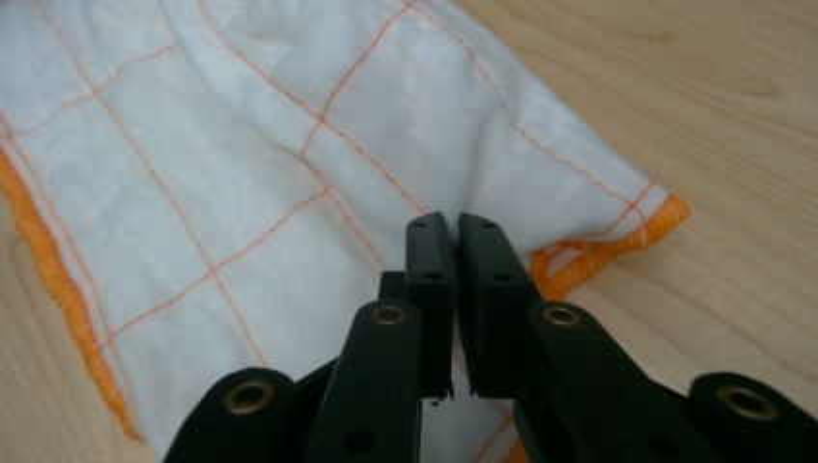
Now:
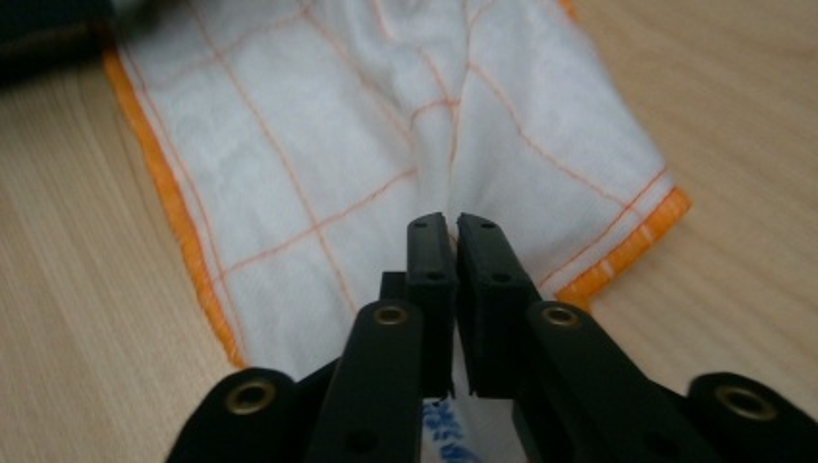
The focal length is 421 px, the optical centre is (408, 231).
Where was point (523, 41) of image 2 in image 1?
[402, 56]
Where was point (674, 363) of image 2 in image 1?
hidden
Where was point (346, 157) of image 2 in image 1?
[231, 194]
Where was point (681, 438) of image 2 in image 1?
on the gripper
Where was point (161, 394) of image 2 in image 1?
out of view
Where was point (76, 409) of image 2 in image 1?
out of view
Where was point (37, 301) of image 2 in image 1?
out of view
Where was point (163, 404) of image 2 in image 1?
out of view
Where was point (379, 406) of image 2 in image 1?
on the gripper
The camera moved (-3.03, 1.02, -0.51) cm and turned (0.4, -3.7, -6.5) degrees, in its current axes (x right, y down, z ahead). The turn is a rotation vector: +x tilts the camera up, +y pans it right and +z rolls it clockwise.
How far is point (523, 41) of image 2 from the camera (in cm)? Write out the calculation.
Same point in image 1: (402, 56)
Lens distortion: small
With the camera's turn undone = (402, 56) rotated by (-0.4, 3.7, 6.5) degrees = (449, 61)
Parallax in x = 449 - 523 = -74 px
Pixels from centre = 449 - 408 = 41 px
Depth = (focal length * move right - pixels from centre * move ahead) / parallax = (421 * (-3.03) - 41 * (-0.51)) / (-74) = (-1275.63 - (-20.91)) / (-74) = -1254.72 / (-74) = 17.0 cm
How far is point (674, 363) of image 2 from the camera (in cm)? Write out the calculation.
Same point in image 1: hidden, so can't triangulate
Depth by eye: about 11.6 cm
